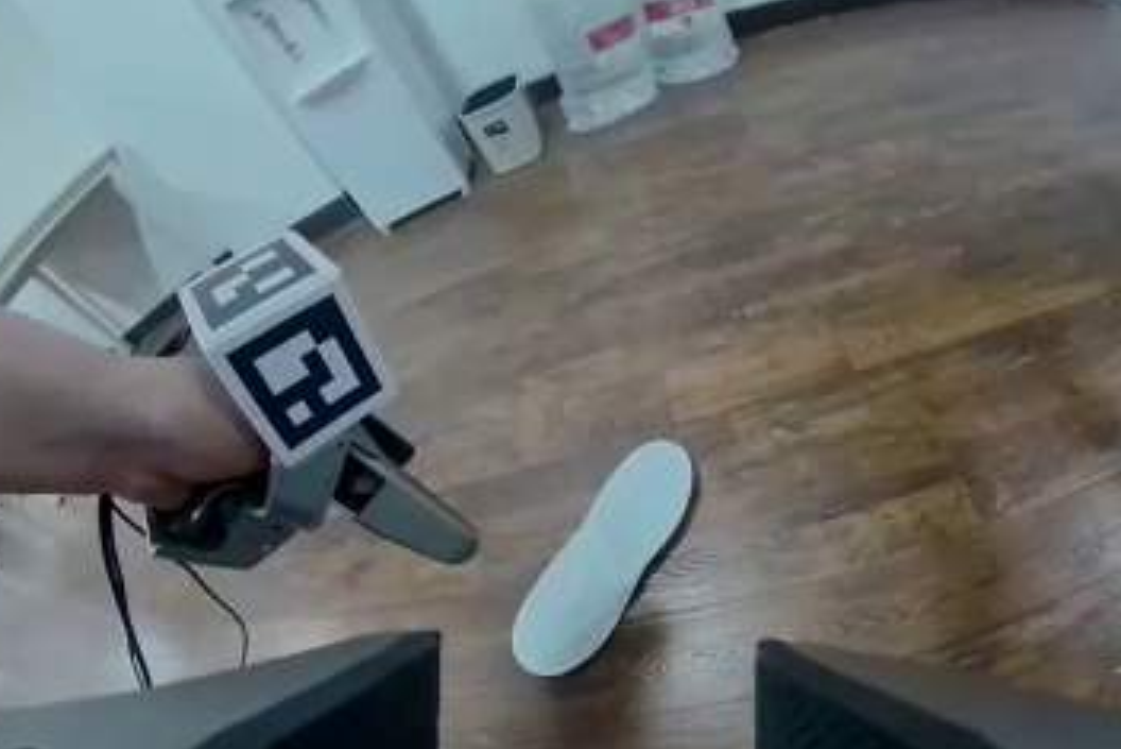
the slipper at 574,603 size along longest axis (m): 0.332
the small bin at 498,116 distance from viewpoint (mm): 1169
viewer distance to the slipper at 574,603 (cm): 55.5
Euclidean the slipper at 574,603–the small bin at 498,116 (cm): 122.1
